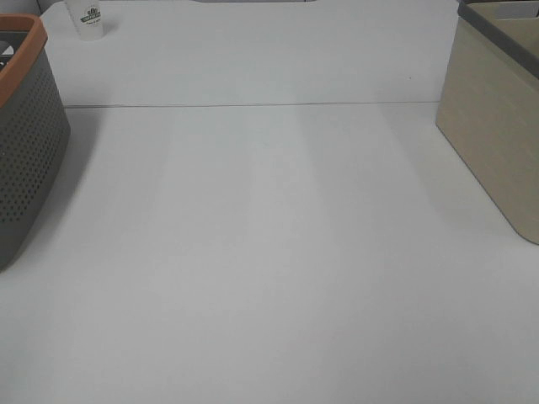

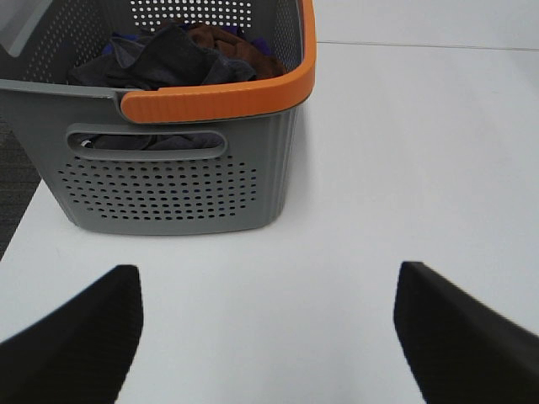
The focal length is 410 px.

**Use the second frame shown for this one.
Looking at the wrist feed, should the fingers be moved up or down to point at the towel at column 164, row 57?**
Up

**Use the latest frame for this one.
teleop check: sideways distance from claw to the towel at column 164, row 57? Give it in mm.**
101 mm to the left

